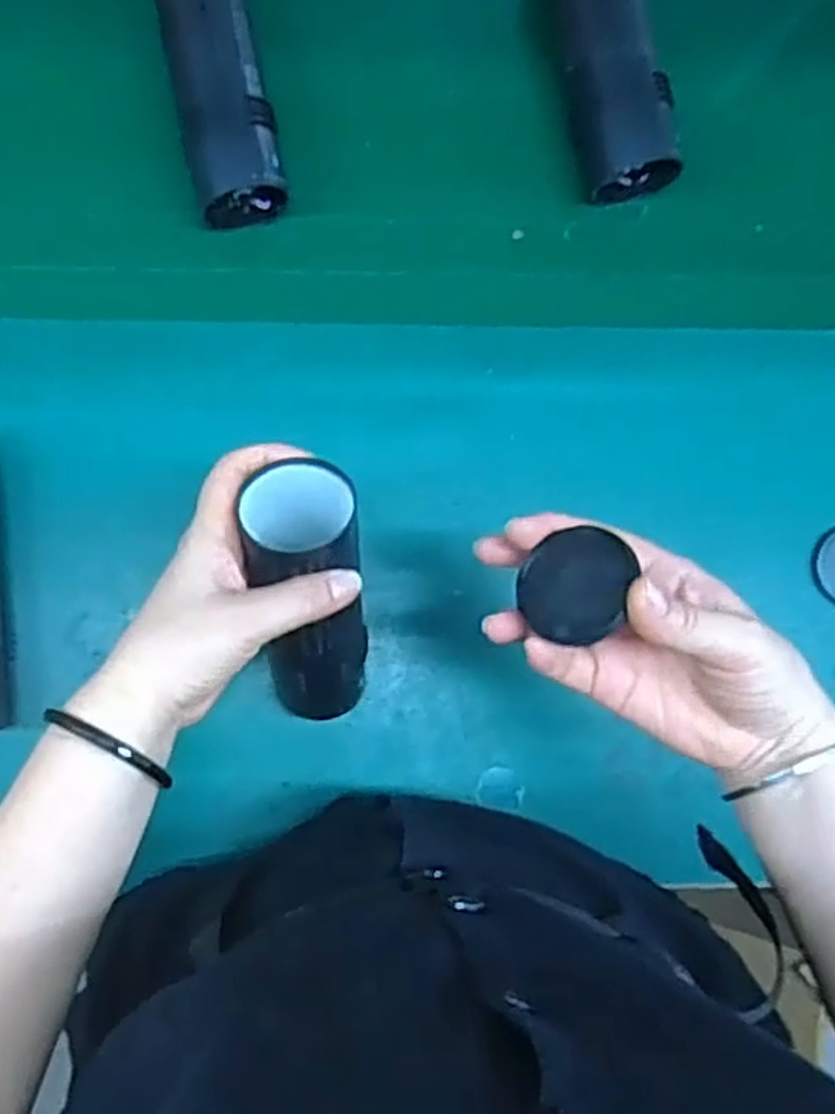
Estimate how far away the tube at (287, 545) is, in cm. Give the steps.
Endpoints: (292, 459), (313, 720)
Real span ≈ 13.3 cm
Span in the image = √((313 - 292)² + (720 - 459)²) = 262 px
Focal length ≈ 930 px
Distance = focal length × real span / span in the image = 930 × 13.3 / 262 = 47.2 cm
